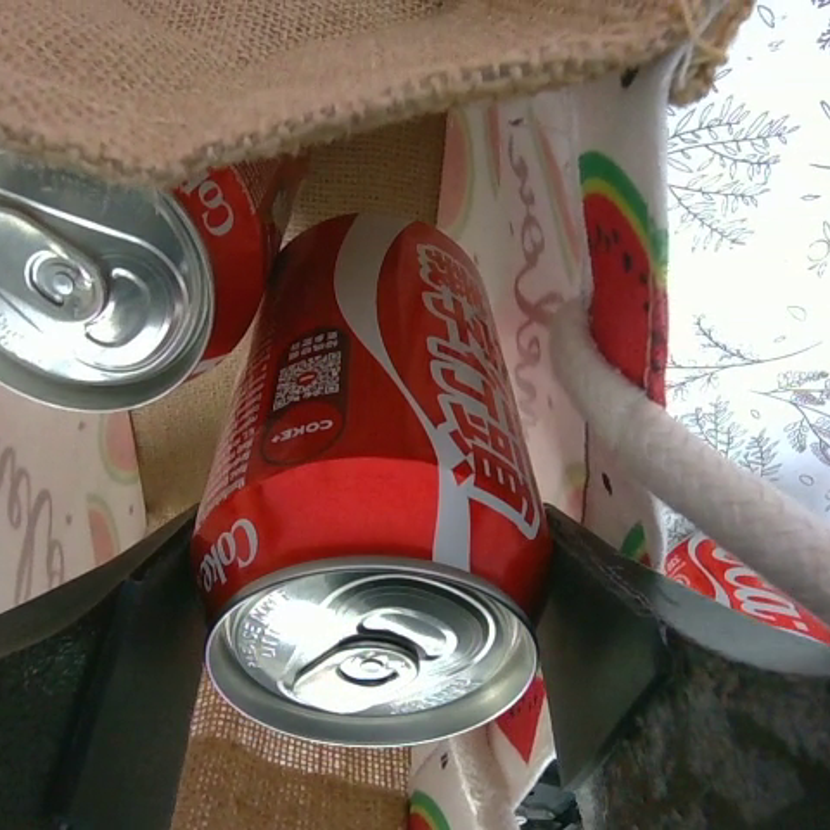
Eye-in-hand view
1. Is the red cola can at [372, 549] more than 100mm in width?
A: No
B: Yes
A
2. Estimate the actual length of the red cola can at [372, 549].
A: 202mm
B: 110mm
B
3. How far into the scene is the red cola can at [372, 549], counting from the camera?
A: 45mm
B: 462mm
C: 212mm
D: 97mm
D
